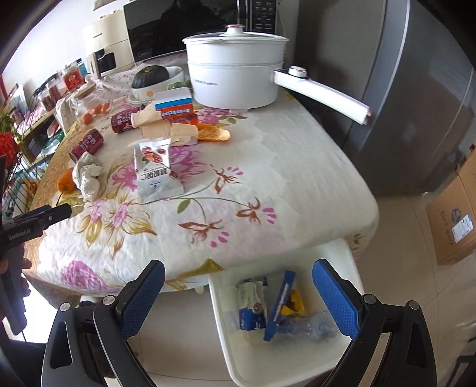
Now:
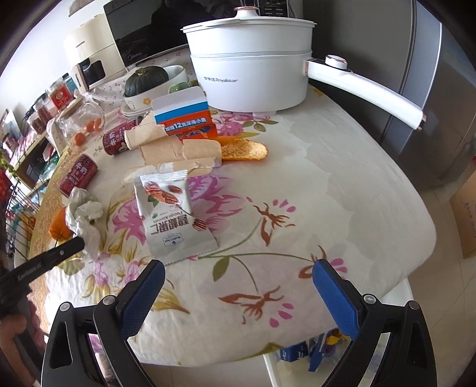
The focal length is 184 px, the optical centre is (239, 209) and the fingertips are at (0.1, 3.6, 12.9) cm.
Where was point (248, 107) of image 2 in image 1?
[226, 105]
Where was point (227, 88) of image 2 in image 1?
[210, 89]
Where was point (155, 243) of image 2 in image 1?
[142, 186]
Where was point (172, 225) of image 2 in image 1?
[156, 174]
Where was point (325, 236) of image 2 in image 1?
[262, 192]
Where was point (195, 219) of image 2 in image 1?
[172, 171]
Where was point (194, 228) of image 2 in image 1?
[169, 177]
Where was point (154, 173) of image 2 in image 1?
[149, 141]
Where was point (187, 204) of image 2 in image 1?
[168, 160]
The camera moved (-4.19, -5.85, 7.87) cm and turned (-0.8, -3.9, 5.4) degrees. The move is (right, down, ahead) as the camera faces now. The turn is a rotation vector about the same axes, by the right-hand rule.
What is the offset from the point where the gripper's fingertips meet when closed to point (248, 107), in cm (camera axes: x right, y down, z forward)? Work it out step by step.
Same point in image 1: (226, 105)
Lens distortion: too large to triangulate
Depth ~ 27.0 cm
Right of the camera ~ 1.5 cm
Down from the camera ~ -16.9 cm
Offset = (right, down, depth) - fingertips = (1.5, -16.9, 27.0) - (0.1, 3.6, 12.9) = (1.4, -20.5, 14.1) cm
Is that point where the fingertips would close? no
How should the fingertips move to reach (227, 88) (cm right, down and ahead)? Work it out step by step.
Same point in image 1: (210, 89)
Lens distortion: too large to triangulate
Depth ~ 24.3 cm
Right of the camera ~ -1.9 cm
Down from the camera ~ -19.1 cm
Offset = (right, down, depth) - fingertips = (-1.9, -19.1, 24.3) - (0.1, 3.6, 12.9) = (-2.0, -22.7, 11.4) cm
Is that point where the fingertips would close? no
